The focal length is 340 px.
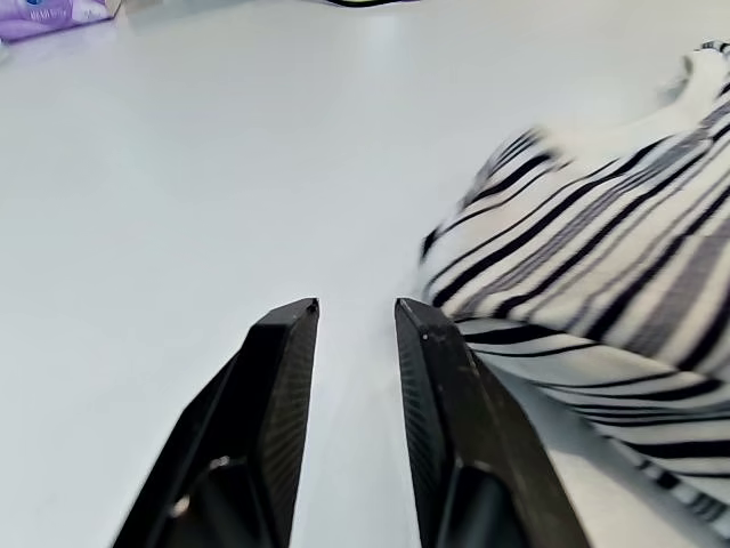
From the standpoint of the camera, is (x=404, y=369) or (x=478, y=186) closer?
(x=404, y=369)

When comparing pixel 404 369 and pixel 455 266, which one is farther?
pixel 455 266

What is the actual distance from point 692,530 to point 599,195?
129mm

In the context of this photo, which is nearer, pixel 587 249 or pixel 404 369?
pixel 404 369

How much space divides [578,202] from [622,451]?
10.5 cm

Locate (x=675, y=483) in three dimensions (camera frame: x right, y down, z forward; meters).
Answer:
(0.087, 0.054, 0.096)

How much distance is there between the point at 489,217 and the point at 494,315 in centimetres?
6.2

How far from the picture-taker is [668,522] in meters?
0.090

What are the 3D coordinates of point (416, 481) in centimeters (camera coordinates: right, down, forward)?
(1.0, 3.8, 7.1)

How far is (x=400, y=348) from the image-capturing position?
9.5 cm

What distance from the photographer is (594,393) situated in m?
0.101

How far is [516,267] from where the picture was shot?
13.3 cm

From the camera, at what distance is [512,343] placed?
11.1 centimetres

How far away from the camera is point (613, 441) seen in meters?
0.101

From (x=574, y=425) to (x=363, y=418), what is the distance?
64 mm

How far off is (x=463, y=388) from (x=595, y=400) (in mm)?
65

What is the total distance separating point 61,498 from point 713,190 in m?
0.282

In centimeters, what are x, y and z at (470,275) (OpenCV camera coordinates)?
(4.0, -0.7, 13.5)

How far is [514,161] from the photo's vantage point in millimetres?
180

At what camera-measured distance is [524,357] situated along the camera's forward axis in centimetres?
10.9

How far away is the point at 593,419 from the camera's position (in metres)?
0.102
